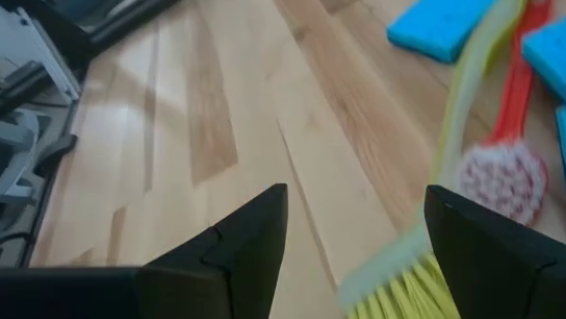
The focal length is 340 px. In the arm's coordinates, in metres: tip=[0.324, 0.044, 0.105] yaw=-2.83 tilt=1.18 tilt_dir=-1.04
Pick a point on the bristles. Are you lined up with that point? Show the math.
Bristles: at (402, 287)
Going straight down, the gripper lands at: (416, 268)
Offset right in the image ≈ -0.008 m
Offset up in the image ≈ -0.007 m
Image right, in the arm's axes = (cos(yaw), sin(yaw)) = (cos(-2.83), sin(-2.83)) = (-0.952, -0.307)
Image up, in the arm's axes = (-sin(yaw), cos(yaw)) = (0.307, -0.952)
Move = offset right * image right + offset up * image up = -0.008 * (-0.952, -0.307) + (-0.007) * (0.307, -0.952) = (0.005, 0.009) m
Goal = tip + move = (0.324, 0.044) + (0.005, 0.009) = (0.329, 0.053) m
Distance to move = sqrt(0.005^2 + 0.009^2) = 0.010 m
Lined up (within 0.02 m)? 0.010 < 0.02, so yes
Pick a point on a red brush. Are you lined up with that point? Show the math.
Red brush: at (504, 169)
Going straight down, the gripper lands at: (416, 268)
Offset right in the image ≈ 0.048 m
Offset up in the image ≈ 0.030 m
Image right, in the arm's axes = (cos(yaw), sin(yaw)) = (cos(-2.83), sin(-2.83)) = (-0.952, -0.307)
Image up, in the arm's axes = (-sin(yaw), cos(yaw)) = (0.307, -0.952)
Move = offset right * image right + offset up * image up = 0.048 * (-0.952, -0.307) + 0.030 * (0.307, -0.952) = (-0.036, -0.043) m
Goal = tip + move = (0.324, 0.044) + (-0.036, -0.043) = (0.288, 0.001) m
Distance to move = sqrt((-0.036)^2 + (-0.043)^2) = 0.056 m
Lined up (within 0.02 m)? 0.056 >= 0.02, so no
